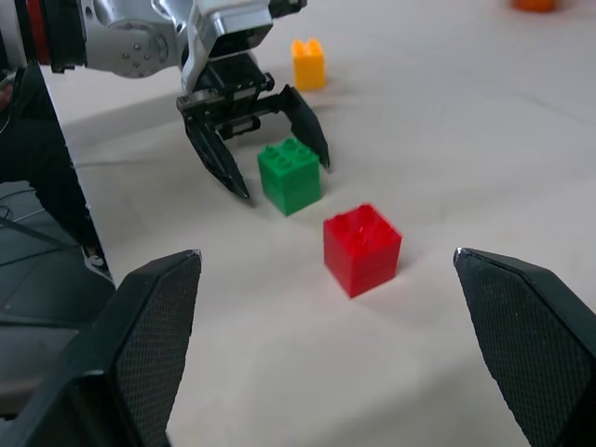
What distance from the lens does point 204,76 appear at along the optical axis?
0.853 feet

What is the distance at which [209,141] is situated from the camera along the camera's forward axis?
0.257 metres

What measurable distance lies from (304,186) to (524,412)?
0.618 ft

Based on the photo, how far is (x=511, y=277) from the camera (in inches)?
2.99

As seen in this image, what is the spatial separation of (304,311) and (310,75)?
0.259 meters

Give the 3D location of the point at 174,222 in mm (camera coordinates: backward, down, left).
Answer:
(-254, 1, 81)

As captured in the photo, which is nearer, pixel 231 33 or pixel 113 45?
pixel 231 33

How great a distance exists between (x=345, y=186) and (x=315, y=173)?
0.034 metres

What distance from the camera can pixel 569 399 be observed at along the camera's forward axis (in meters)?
0.060

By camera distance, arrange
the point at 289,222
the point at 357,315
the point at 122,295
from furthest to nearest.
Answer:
the point at 289,222 → the point at 357,315 → the point at 122,295

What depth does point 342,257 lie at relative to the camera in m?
0.192

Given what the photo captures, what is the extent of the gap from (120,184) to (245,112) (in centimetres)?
11.3

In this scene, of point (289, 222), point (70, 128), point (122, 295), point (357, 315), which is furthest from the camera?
point (70, 128)

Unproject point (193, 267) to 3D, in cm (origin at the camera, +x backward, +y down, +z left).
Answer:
(-9.4, 1.2, 2.5)

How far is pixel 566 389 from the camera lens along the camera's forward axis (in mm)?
61

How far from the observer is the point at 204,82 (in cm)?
26.2

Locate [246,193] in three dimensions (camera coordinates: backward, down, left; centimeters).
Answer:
(-25.5, -1.9, 3.2)

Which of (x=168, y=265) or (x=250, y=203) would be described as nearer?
(x=168, y=265)

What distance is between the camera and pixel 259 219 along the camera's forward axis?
25.1cm

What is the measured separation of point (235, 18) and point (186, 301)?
0.180 meters

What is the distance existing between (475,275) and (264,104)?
237 mm

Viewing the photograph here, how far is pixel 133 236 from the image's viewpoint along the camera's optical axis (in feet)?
0.816

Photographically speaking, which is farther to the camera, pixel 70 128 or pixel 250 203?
pixel 70 128
